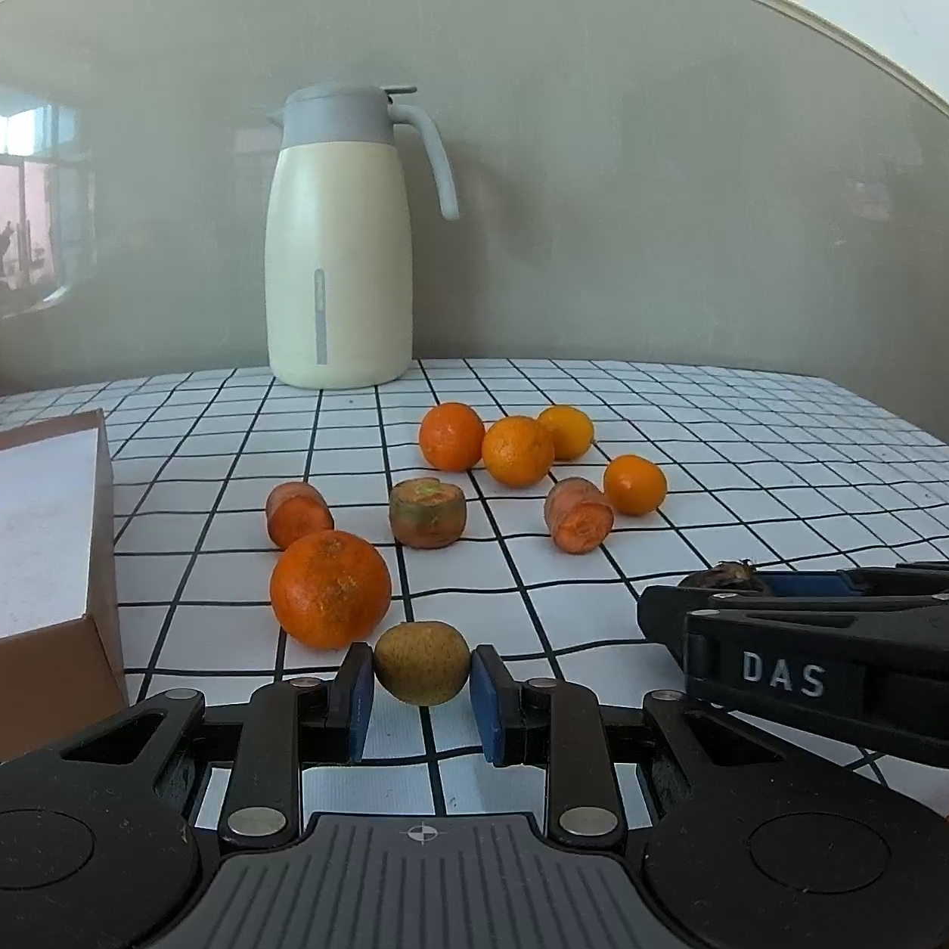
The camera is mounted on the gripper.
Question: How much is the width of the large orange located at (329, 588) (metres)?
Answer: 0.042

Question: Distance of the brown box from the lens (metres)?
Answer: 0.206

Question: Out of the small tan-brown round fruit located at (421, 660) and the large orange located at (329, 588), which one is the farther away?
Answer: large orange

